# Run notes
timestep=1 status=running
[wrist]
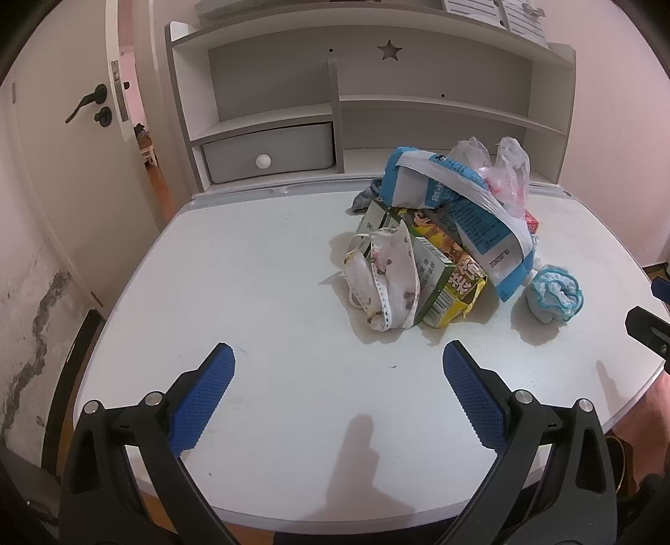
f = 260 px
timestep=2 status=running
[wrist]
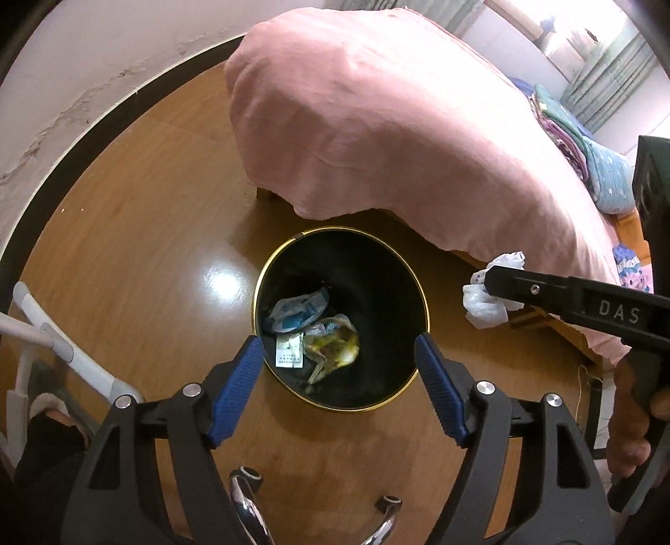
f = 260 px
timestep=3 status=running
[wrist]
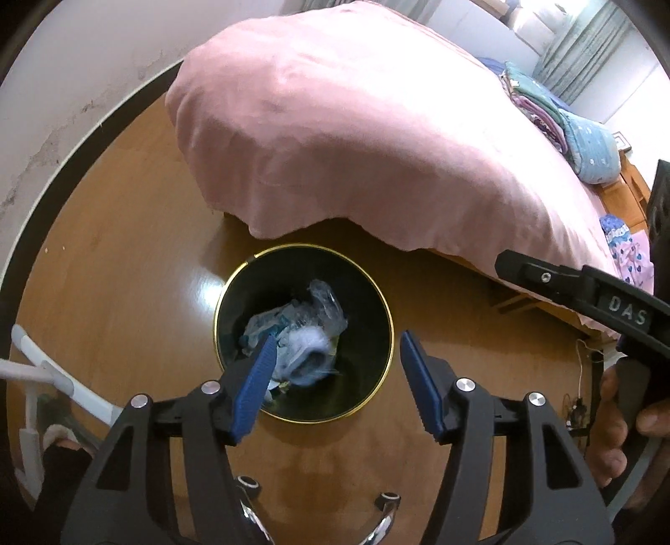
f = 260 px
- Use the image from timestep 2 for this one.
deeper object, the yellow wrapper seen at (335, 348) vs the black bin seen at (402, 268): the yellow wrapper
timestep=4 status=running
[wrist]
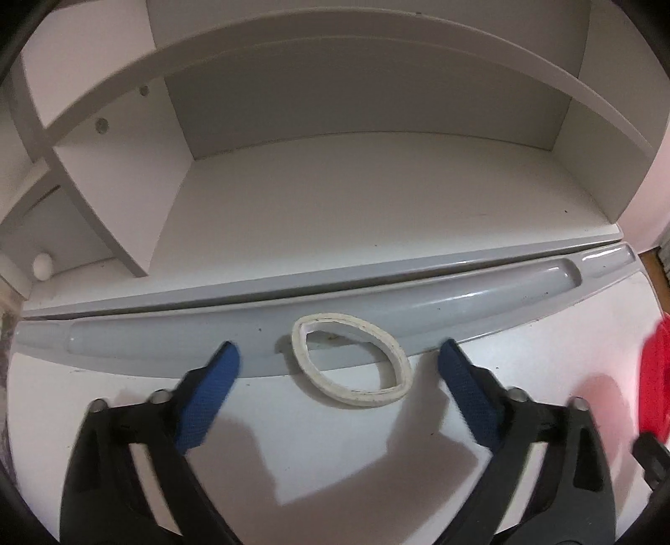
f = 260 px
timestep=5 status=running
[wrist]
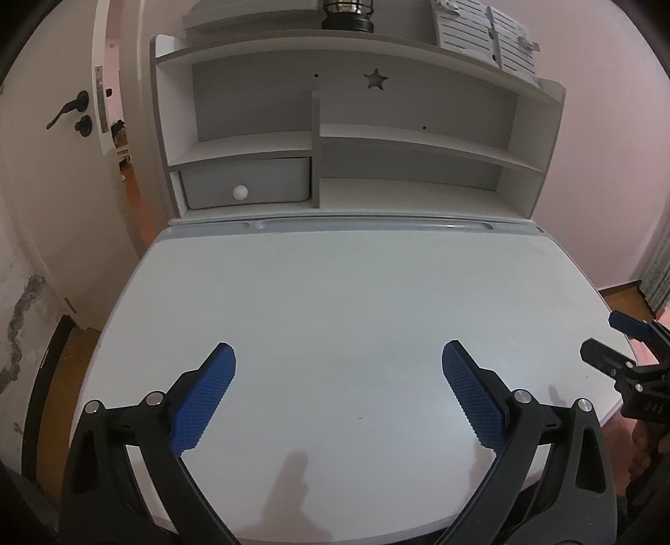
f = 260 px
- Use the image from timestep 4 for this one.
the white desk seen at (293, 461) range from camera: 0.099 m
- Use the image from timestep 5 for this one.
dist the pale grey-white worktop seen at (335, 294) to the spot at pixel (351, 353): 0.076 m
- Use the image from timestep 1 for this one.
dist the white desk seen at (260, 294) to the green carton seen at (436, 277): 0.150 m
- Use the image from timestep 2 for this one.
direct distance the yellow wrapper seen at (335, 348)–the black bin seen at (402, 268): 0.223 m
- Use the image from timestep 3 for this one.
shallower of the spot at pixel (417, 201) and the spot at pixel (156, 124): the spot at pixel (417, 201)
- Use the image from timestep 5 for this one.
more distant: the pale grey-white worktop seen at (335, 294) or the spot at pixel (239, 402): the pale grey-white worktop seen at (335, 294)
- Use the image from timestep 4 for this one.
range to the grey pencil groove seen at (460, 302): 0.143 m
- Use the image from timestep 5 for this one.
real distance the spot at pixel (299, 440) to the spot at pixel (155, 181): 0.612 m
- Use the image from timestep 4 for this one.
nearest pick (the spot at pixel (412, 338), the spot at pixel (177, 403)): the spot at pixel (177, 403)
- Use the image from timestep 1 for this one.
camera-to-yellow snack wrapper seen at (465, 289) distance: 0.168 m
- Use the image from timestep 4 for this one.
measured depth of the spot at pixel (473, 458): 0.093 m
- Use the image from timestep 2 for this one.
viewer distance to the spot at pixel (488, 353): 0.749 m
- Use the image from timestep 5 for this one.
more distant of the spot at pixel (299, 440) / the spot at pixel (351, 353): the spot at pixel (351, 353)
